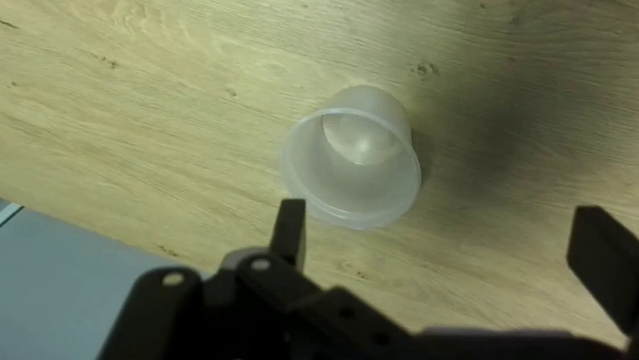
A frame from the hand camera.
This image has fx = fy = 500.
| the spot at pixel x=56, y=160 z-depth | 571 mm |
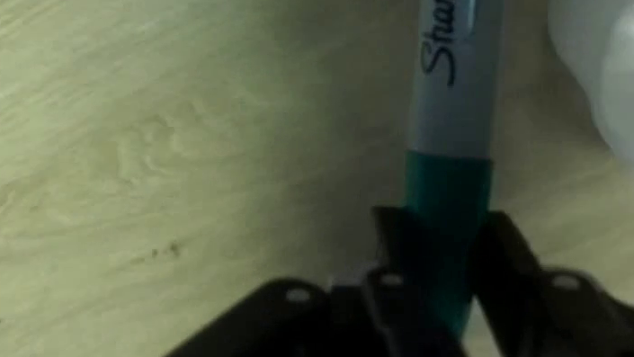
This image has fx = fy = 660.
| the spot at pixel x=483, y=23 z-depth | 151 mm |
